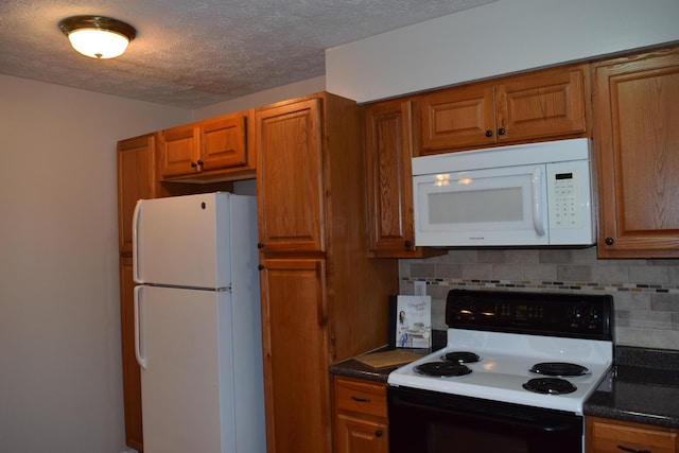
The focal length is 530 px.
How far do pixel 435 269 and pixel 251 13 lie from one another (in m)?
1.55

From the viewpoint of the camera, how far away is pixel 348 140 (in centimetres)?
259

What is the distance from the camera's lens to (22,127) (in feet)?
10.1

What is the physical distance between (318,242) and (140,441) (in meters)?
1.98

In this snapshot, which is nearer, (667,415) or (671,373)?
(667,415)

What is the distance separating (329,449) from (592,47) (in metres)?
2.05

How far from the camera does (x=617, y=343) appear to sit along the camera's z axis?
2291mm

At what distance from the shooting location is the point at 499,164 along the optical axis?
2250 millimetres

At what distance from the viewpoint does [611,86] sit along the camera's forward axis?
2.04 metres

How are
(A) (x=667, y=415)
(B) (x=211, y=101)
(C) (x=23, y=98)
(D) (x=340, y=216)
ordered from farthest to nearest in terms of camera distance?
(B) (x=211, y=101) → (C) (x=23, y=98) → (D) (x=340, y=216) → (A) (x=667, y=415)

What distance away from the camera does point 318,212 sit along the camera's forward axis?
2.45 m

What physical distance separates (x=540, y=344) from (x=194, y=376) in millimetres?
1724

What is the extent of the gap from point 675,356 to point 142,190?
298 centimetres

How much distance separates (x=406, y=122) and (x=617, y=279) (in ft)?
3.82

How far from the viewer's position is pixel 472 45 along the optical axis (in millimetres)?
2336

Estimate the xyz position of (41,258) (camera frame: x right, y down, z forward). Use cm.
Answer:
(-175, 19, 313)

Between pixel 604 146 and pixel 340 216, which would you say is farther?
pixel 340 216

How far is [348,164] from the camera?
258 cm

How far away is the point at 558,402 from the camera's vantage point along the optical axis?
1842mm

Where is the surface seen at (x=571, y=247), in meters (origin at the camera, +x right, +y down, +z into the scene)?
(1.00, 0.09, 2.30)

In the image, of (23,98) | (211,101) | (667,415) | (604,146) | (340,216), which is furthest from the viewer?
(211,101)

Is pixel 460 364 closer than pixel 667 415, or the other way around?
pixel 667 415

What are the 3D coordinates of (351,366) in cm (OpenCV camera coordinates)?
(6, 64, 243)
